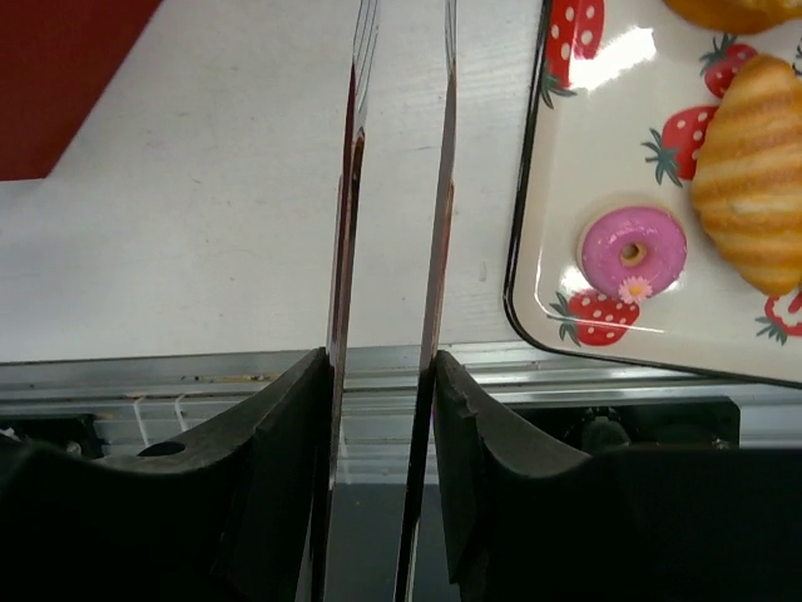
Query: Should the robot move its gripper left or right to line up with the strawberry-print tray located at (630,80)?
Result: right
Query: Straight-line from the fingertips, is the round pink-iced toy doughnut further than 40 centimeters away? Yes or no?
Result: no
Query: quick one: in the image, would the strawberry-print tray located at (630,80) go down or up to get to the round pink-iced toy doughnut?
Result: down
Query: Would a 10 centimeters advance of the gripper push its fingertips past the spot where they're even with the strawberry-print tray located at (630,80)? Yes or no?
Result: no
